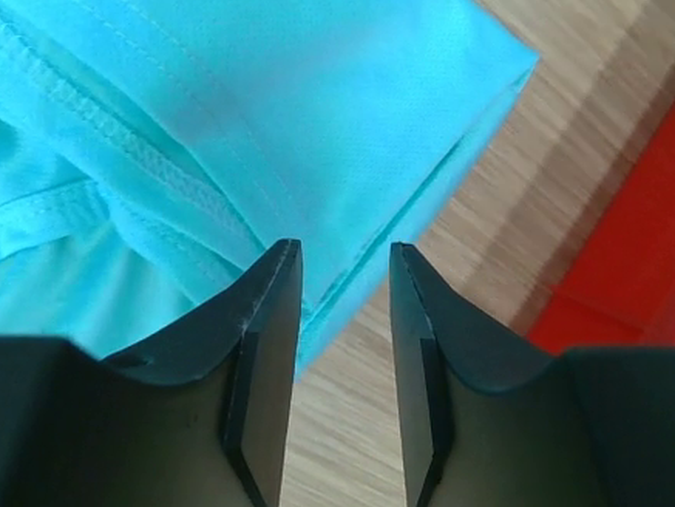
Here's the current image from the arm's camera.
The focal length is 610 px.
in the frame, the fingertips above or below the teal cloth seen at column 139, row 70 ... below
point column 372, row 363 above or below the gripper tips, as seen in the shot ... below
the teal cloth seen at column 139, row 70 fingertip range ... 6.5 cm
